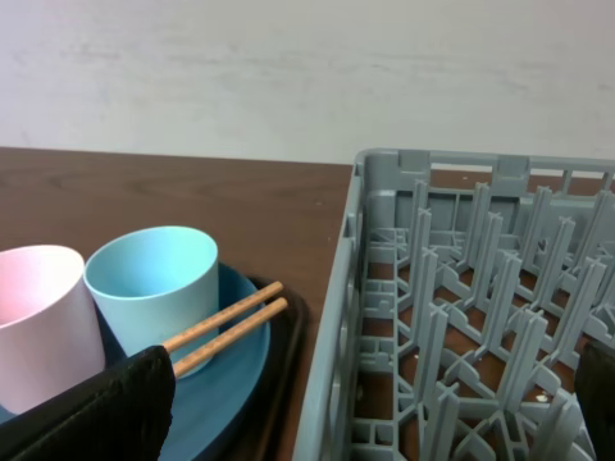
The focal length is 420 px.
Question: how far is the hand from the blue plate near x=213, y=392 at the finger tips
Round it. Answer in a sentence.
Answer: From the end effector fingertips to the blue plate it is 22 cm.

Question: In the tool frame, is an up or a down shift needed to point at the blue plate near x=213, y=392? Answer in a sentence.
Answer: For pointing at the blue plate near x=213, y=392, the required vertical shift in the end effector's frame is down.

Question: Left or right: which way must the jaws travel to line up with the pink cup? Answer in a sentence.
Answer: To line up with the pink cup, the gripper must shift left.

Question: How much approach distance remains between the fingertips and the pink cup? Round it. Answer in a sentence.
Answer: Measured along the approach axis, the fingertips are short of the pink cup by 10 cm.

